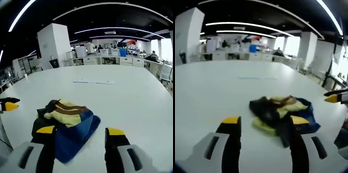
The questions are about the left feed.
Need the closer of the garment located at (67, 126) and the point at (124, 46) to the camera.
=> the garment located at (67, 126)
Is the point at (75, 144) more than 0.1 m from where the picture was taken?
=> yes
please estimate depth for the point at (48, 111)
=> 25.4 cm
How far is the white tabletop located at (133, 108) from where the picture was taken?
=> 25.9 cm
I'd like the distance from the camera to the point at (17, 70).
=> 384.1 cm
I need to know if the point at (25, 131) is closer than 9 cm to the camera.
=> no
